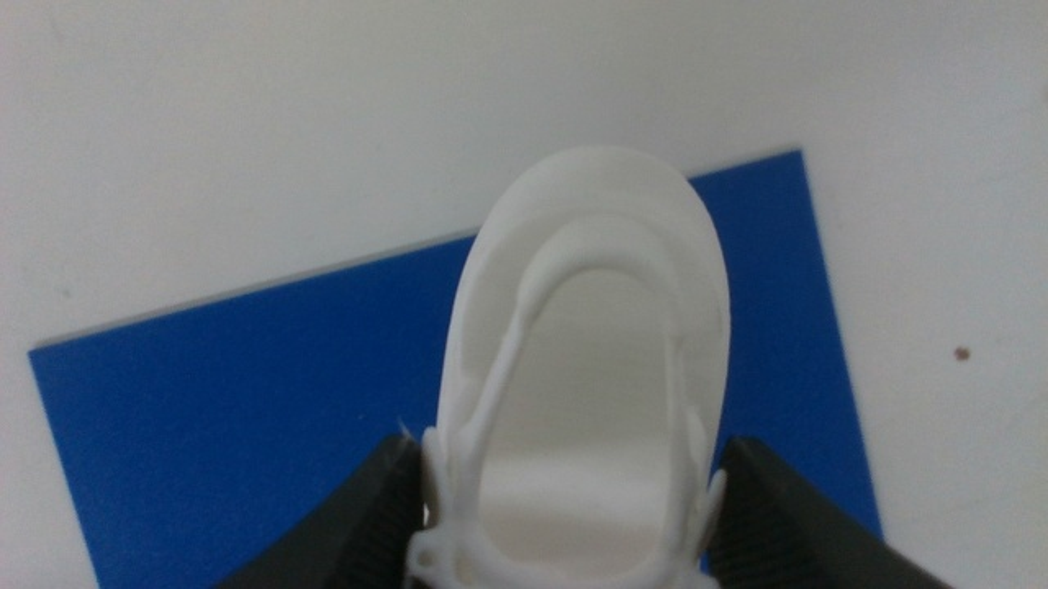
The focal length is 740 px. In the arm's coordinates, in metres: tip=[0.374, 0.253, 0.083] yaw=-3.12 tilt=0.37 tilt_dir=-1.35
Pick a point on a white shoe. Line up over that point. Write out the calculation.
White shoe: at (573, 504)
Spot straight below the gripper: (560, 489)
Error right in the image ≈ 0.003 m
Error up in the image ≈ -0.003 m
Image right, in the arm's axes = (cos(yaw), sin(yaw)) = (cos(-3.12), sin(-3.12)) = (-1.000, -0.022)
Image up, in the arm's axes = (-sin(yaw), cos(yaw)) = (0.022, -1.000)
Move = error right × image right + error up × image up = 0.003 × (-1.000, -0.022) + (-0.003) × (0.022, -1.000) = (-0.003, 0.003) m
Target = tip + move = (0.374, 0.253) + (-0.003, 0.003) = (0.371, 0.256) m
Distance to move = √((-0.003)² + 0.003²) = 0.004 m
Already lined up (within 0.02 m)? 0.004 < 0.02, so yes
